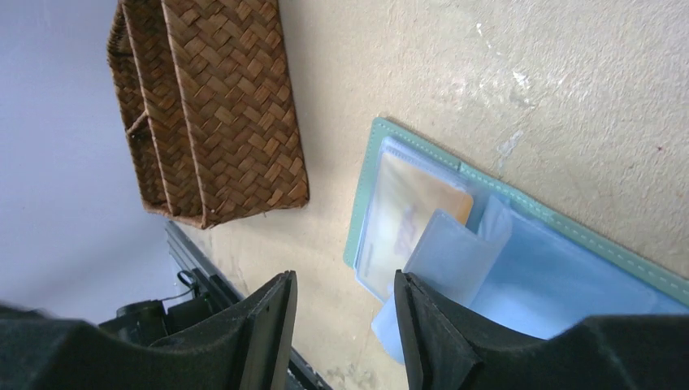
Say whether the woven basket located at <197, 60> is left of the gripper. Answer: yep
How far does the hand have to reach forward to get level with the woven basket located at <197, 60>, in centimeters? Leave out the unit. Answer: 13.5
